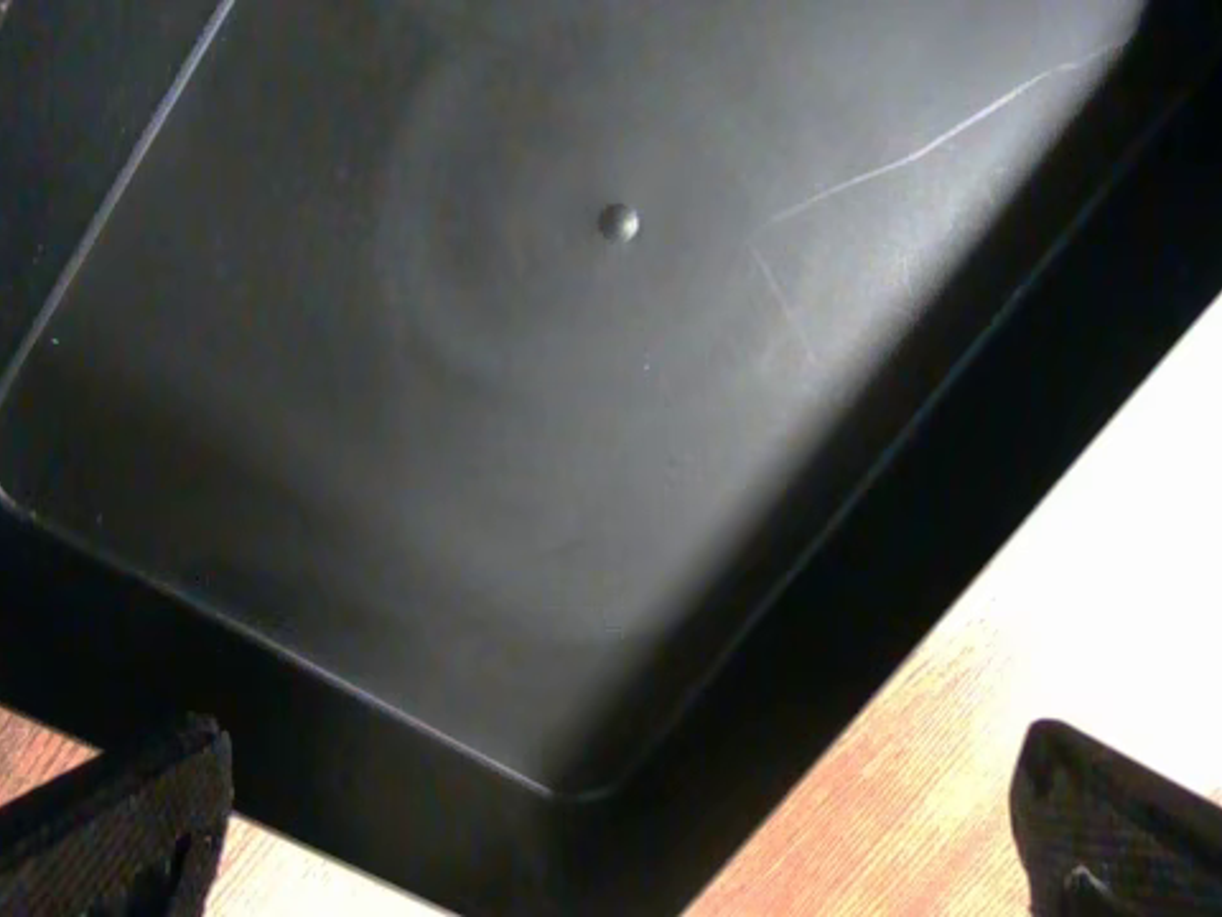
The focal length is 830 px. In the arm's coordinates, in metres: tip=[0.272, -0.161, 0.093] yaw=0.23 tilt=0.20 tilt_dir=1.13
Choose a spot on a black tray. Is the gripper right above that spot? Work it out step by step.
Black tray: pixel (467, 370)
Going straight down, the gripper lands at: (563, 491)
Offset right in the image: about -0.020 m
Offset up in the image: about 0.028 m
Image right, in the arm's axes = (cos(yaw), sin(yaw)) = (cos(0.23), sin(0.23)) = (0.974, 0.228)
Image up, in the arm's axes = (-sin(yaw), cos(yaw)) = (-0.228, 0.974)
Move = offset right * image right + offset up * image up = -0.020 * (0.974, 0.228) + 0.028 * (-0.228, 0.974) = (-0.026, 0.023) m
Goal = tip + move = (0.272, -0.161) + (-0.026, 0.023) = (0.246, -0.138) m
Distance to move = sqrt((-0.026)^2 + 0.023^2) = 0.035 m
Lined up (within 0.02 m)? 0.035 >= 0.02, so no
